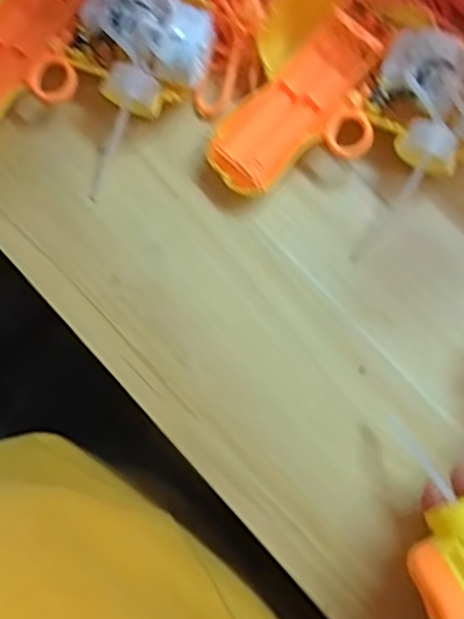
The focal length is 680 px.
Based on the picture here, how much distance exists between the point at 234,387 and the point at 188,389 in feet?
0.080

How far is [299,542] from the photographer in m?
0.348

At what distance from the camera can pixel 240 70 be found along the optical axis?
1.234ft

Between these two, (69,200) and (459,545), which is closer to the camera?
(459,545)

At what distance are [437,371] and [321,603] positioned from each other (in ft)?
0.439

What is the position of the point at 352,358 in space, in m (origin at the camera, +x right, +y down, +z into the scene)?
(0.065, 0.027, 0.364)

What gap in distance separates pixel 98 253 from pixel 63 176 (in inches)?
1.97

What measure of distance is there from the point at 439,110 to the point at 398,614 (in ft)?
0.843

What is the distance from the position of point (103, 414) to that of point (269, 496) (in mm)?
431

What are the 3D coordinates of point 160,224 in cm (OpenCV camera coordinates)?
(-3.9, -4.7, 37.2)

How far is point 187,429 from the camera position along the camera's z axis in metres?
0.360

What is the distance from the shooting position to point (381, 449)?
352 millimetres

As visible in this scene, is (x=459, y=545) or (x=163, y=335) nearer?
(x=459, y=545)

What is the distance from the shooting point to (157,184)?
0.377 m

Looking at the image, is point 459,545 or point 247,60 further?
point 247,60

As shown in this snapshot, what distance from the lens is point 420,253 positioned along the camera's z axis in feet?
1.244

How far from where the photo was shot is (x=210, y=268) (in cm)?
36.7

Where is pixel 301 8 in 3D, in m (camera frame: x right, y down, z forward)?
(0.038, -0.165, 0.370)

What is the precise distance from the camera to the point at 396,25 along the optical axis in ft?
1.174

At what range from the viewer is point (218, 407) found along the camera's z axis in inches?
14.22

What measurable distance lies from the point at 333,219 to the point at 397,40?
99 millimetres
